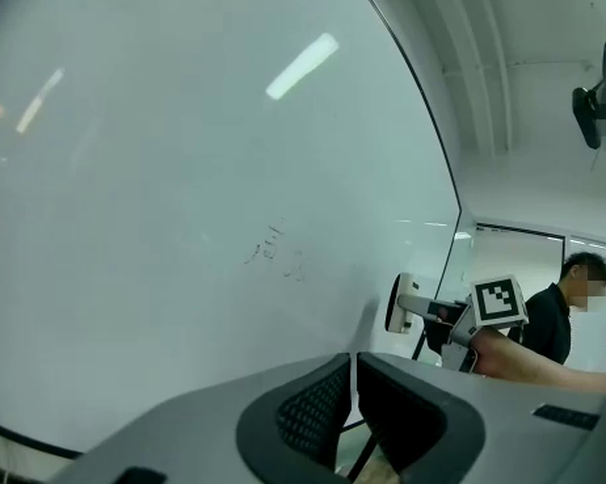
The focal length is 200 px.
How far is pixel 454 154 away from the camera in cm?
170.5

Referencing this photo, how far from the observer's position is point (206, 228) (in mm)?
201

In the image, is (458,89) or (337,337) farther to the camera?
(458,89)

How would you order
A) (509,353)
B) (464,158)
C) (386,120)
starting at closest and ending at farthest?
1. (509,353)
2. (386,120)
3. (464,158)

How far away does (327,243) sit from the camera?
0.293 metres

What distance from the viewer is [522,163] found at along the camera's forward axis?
1292 mm

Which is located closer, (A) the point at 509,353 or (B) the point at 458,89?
(A) the point at 509,353

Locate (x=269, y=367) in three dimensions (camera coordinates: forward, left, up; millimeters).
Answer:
(253, 54, -175)

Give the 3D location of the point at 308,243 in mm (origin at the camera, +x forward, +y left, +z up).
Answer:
(273, -8, -2)

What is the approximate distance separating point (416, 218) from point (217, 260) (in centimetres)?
45.4

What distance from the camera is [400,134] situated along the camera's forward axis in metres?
0.369

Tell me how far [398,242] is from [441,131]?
1.734 metres

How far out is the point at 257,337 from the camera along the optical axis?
24.2cm

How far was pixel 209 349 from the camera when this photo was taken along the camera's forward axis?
0.208m

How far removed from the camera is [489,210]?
55.73 inches

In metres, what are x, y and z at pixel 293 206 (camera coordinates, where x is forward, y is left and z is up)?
(0.254, 0.013, 0.045)

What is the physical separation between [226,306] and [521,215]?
2.354 metres

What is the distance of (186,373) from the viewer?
7.59 inches

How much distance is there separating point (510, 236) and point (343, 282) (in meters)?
4.009

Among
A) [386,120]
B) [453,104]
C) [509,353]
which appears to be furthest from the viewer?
[453,104]

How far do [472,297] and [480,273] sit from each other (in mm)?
3593

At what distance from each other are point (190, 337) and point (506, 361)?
398 mm

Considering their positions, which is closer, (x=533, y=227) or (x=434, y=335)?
(x=434, y=335)
